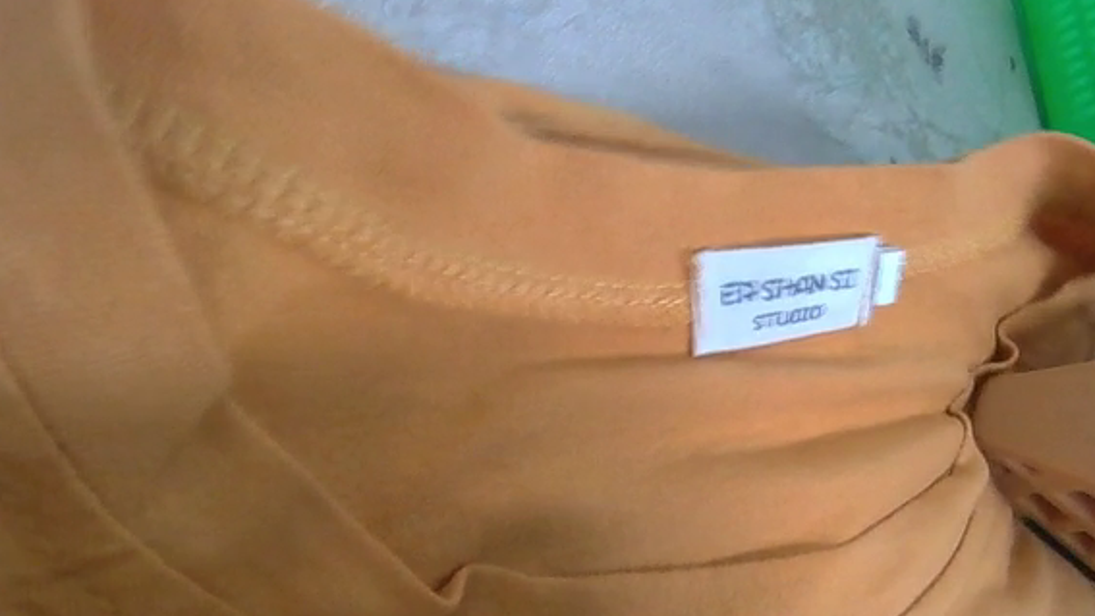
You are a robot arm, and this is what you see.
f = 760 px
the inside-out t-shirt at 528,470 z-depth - 11.2 centimeters
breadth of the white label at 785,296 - 1.7 centimeters
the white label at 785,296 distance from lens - 13.2 centimeters
